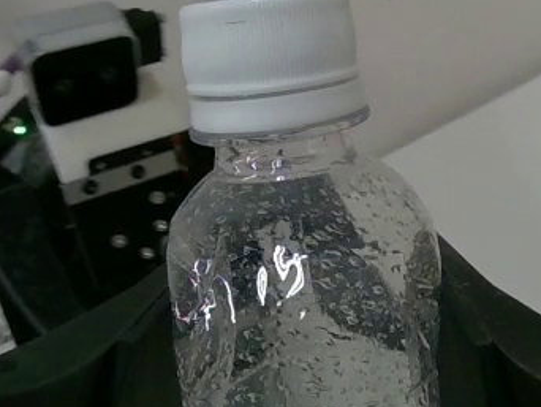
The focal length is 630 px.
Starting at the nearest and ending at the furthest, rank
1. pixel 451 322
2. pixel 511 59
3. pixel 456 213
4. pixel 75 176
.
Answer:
pixel 451 322, pixel 75 176, pixel 456 213, pixel 511 59

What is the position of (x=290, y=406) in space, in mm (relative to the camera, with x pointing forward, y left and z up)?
(98, -3, -31)

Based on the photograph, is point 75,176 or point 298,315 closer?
point 298,315

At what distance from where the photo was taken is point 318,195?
0.103 meters

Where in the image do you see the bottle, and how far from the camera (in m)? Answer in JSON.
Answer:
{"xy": [301, 336], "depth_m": 0.096}

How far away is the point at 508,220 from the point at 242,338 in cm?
54.9

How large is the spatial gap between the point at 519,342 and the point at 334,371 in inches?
1.16

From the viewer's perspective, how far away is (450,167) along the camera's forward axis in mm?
691

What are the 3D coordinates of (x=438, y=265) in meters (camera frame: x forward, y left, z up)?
(0.113, -0.031, -0.011)

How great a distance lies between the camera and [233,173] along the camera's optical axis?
0.356 feet

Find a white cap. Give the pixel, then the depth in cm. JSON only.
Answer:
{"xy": [268, 59], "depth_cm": 9.7}

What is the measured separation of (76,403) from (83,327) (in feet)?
0.097

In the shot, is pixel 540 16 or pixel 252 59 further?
pixel 540 16

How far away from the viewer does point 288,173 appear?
106 millimetres

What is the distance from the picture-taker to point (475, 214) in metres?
0.624

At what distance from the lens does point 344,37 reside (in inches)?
4.02

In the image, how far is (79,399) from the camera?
0.069m

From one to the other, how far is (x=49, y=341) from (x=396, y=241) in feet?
0.179

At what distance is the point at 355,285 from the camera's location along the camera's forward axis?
0.099 meters
